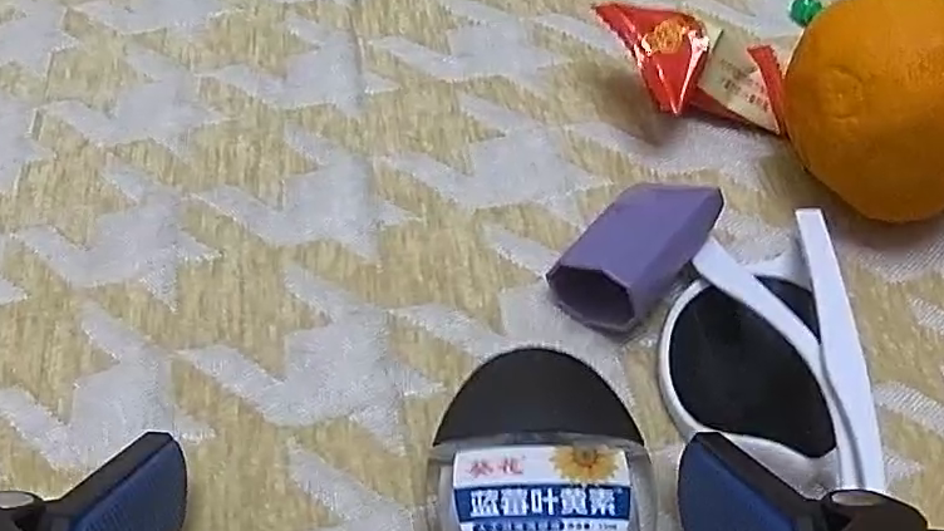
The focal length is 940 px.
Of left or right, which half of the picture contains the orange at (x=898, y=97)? Right
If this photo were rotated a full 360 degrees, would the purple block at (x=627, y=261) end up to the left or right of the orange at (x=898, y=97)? Left
